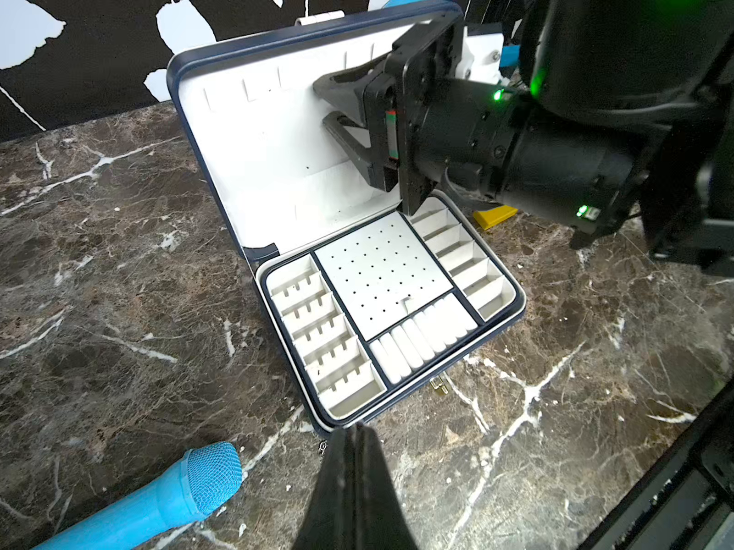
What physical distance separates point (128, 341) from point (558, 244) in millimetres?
546

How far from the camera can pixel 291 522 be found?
271mm

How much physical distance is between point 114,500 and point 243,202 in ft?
0.870

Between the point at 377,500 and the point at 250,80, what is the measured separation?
0.234m

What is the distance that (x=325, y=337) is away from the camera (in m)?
0.270

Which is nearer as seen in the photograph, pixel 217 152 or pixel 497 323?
pixel 217 152

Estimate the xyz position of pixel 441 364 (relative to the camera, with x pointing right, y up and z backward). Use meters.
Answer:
(0.065, -0.075, -0.281)

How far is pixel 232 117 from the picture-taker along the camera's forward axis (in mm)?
215

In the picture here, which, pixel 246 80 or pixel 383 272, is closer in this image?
pixel 246 80

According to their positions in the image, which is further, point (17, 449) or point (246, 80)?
point (17, 449)

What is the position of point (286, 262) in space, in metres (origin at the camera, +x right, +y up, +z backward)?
(-0.079, 0.011, -0.298)

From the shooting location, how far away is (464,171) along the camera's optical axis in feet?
0.551

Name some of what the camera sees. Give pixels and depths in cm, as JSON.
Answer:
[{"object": "white tray", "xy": [384, 271], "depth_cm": 31.1}, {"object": "marble-pattern table", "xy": [65, 285], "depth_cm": 32.9}]

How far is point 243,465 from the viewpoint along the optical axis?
0.284m

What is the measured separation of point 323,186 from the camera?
0.996ft

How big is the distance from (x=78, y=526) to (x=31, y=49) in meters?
0.518

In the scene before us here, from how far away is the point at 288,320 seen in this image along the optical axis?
26.9 cm

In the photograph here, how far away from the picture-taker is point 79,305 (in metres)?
0.322
